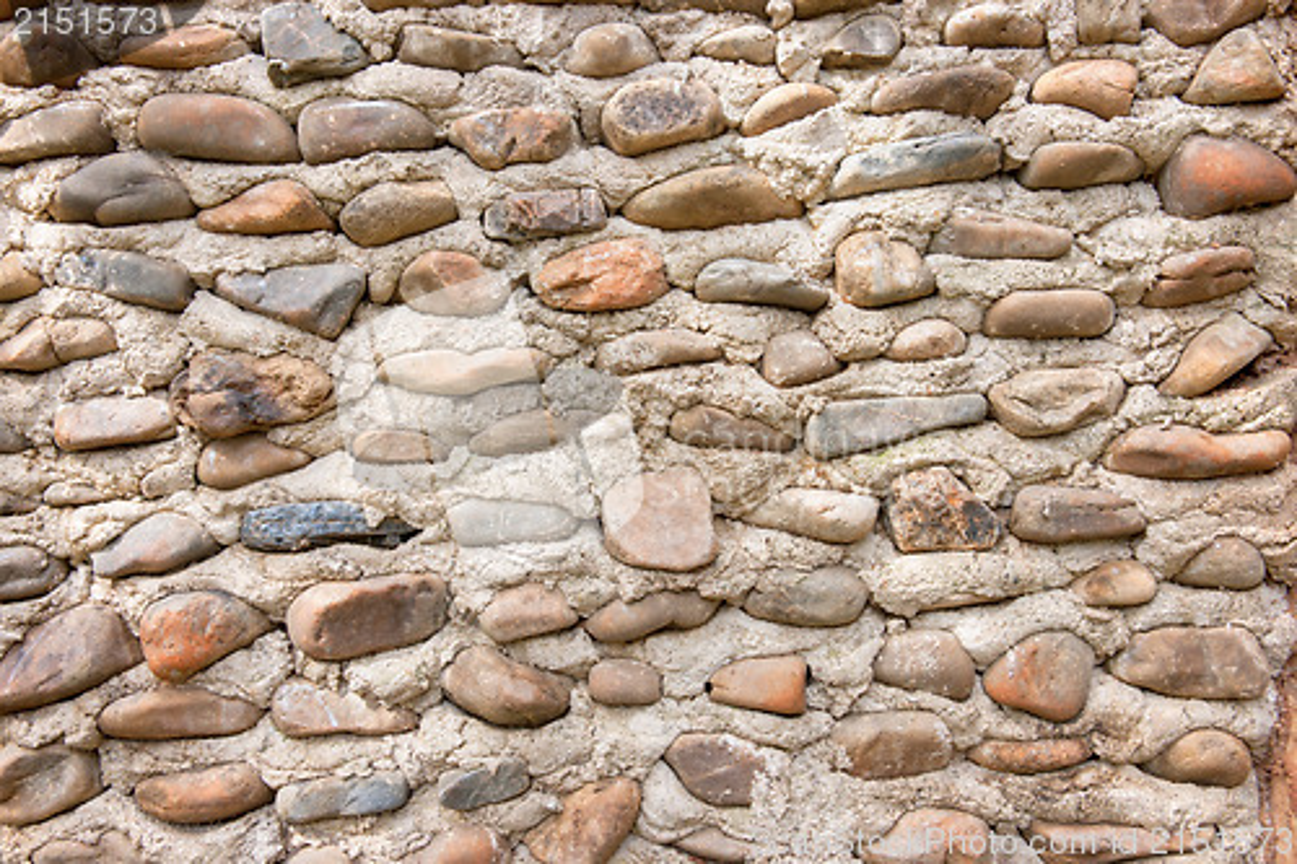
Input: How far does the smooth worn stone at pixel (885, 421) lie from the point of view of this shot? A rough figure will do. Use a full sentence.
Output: The camera depth at the smooth worn stone at pixel (885, 421) is 82 cm.
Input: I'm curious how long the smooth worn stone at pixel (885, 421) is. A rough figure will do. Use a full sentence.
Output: The estimate for the length of the smooth worn stone at pixel (885, 421) is 15 cm.
